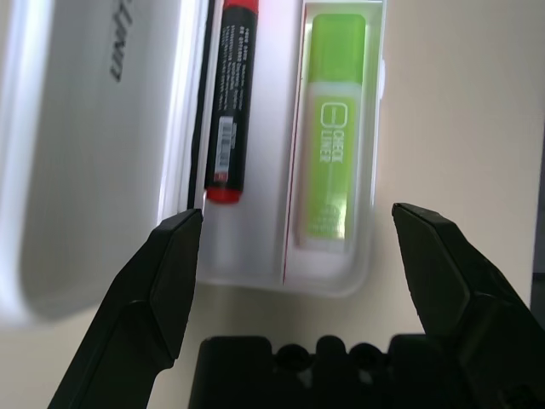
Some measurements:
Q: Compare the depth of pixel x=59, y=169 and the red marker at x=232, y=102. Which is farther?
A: The red marker at x=232, y=102
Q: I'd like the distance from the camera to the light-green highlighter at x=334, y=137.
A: Approx. 6 inches
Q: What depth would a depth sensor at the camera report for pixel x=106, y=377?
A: Approx. 3 inches
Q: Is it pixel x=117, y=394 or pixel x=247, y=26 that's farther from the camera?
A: Pixel x=247, y=26
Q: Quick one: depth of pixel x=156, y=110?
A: Approx. 6 inches
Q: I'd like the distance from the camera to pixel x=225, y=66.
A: Approx. 6 inches
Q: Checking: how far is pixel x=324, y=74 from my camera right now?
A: Approx. 6 inches
